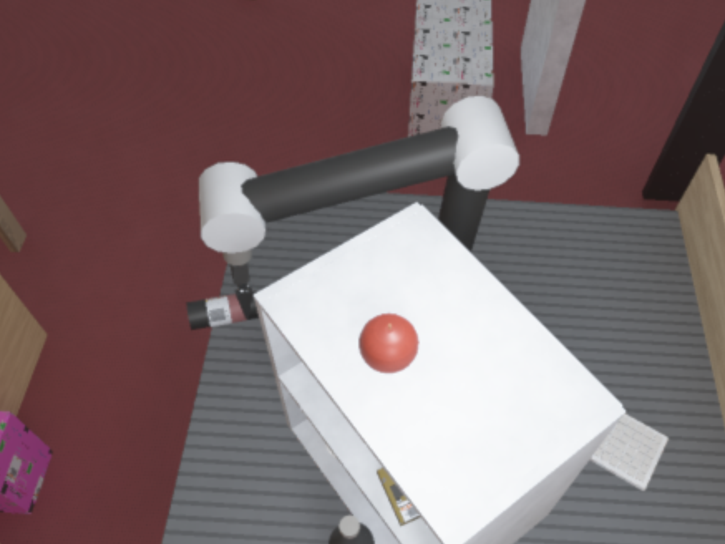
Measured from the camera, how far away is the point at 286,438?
1.41 m

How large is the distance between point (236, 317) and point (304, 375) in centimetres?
30.5

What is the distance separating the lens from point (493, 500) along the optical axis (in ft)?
2.76

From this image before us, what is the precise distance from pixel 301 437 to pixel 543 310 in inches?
24.60

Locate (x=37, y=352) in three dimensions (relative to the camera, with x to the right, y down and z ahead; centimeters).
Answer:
(-110.7, 27.6, 239.8)

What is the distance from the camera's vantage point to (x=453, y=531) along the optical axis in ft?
2.69

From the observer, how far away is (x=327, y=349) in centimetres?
97.0

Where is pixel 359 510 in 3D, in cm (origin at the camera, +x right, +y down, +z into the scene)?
(-0.6, 45.6, 130.7)

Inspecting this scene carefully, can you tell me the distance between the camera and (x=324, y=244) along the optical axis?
1.70 meters

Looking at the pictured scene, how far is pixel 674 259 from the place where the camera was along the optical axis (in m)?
1.66

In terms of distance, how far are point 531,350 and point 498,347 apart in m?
0.05

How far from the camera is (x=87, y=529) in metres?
2.07

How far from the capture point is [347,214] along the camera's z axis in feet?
5.75

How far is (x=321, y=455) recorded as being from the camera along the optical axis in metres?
1.37

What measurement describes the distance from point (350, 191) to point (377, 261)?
0.605 ft

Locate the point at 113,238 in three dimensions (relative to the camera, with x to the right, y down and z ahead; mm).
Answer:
(-956, -129, 2711)

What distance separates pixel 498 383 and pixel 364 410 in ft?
0.62

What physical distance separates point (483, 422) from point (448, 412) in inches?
1.88
